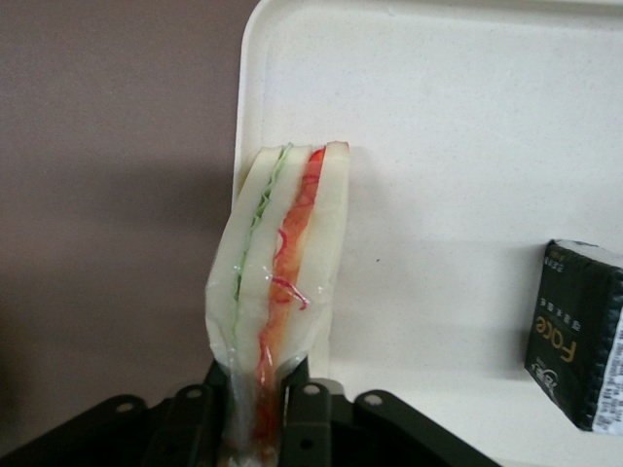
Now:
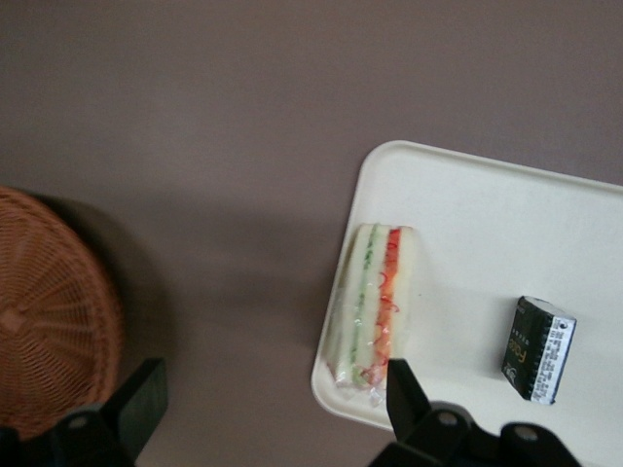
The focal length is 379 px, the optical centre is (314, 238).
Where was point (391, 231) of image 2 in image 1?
[312, 154]
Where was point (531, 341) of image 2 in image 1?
[584, 325]
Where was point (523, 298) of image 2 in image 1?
[553, 243]
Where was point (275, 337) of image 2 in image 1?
[158, 356]
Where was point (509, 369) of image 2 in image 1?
[542, 370]
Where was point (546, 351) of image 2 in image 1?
[618, 341]
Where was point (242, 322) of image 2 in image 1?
[102, 339]
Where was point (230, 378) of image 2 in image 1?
hidden
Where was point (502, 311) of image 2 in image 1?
[519, 270]
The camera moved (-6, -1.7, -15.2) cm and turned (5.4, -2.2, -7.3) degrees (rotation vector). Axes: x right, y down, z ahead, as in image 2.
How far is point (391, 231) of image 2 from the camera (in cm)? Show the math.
Match in image 1: (312, 154)
Lens distortion: small
With the camera's turn undone = (312, 154) rotated by (-5.4, 2.2, 7.3) degrees = (335, 192)
Disparity in x = 335 - 391 = -56 px
Pixels from centre = 335 - 314 = 21 px
Depth = (focal length * move right - pixels from centre * move ahead) / disparity = (379 * (-6) - 21 * (-15.2)) / (-56) = (-2274 - (-319.2)) / (-56) = -1954.8 / (-56) = 34.9 cm
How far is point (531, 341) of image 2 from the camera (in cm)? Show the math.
Match in image 1: (584, 325)
Lens distortion: small
With the camera's turn undone = (584, 325) rotated by (-5.4, 2.2, 7.3) degrees = (599, 404)
Disparity in x = 599 - 531 = 68 px
Pixels from centre = 599 - 314 = 285 px
Depth = (focal length * move right - pixels from centre * move ahead) / disparity = (379 * (-6) - 285 * (-15.2)) / 68 = (-2274 - (-4332)) / 68 = 2058 / 68 = 30.3 cm
